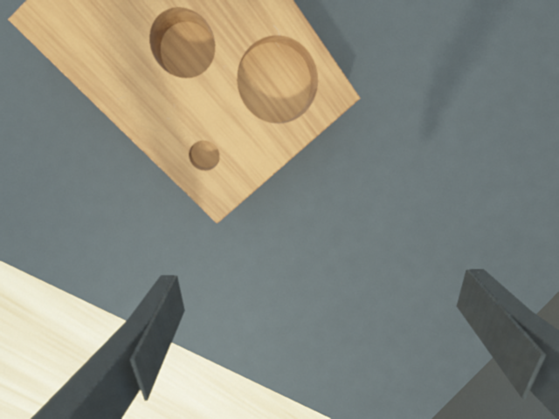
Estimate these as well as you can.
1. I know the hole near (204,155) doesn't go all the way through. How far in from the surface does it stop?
0.3 inches
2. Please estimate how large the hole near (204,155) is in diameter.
0.5 inches
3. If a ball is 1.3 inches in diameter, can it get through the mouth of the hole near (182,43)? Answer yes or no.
no
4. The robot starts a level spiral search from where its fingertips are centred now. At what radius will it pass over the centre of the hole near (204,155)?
2.4 inches
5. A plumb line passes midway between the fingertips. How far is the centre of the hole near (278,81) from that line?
2.9 inches
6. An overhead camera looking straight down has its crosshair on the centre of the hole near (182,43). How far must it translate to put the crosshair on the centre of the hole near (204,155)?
1.6 inches
